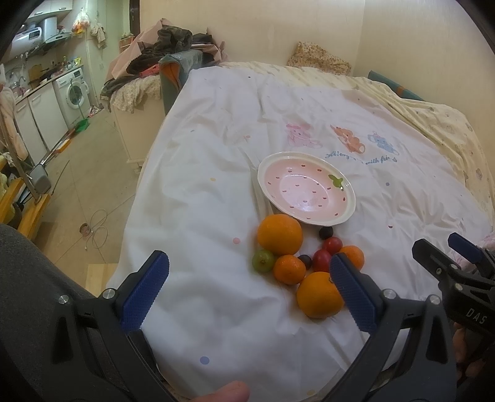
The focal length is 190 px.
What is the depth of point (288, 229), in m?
0.243
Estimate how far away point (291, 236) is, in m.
0.240
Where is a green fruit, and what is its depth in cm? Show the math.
Pixel: (263, 258)
Opposite edges: (253, 256), (273, 266)
Apparent size = √((273 − 253)² + (266 − 256)²) = 22 px
Real size ≈ 2.8 cm
Distance from the camera = focal length × real size / apparent size = 190 × 2.8 / 22 = 24.2 cm
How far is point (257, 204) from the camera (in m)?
0.314
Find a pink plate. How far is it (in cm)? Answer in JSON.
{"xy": [303, 185], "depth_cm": 37.9}
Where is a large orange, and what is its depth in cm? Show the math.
Pixel: (279, 232)
Opposite edges: (257, 234), (302, 234)
Apparent size = 302 − 257 = 45 px
Real size ≈ 6.1 cm
Distance from the camera = focal length × real size / apparent size = 190 × 6.1 / 45 = 25.8 cm
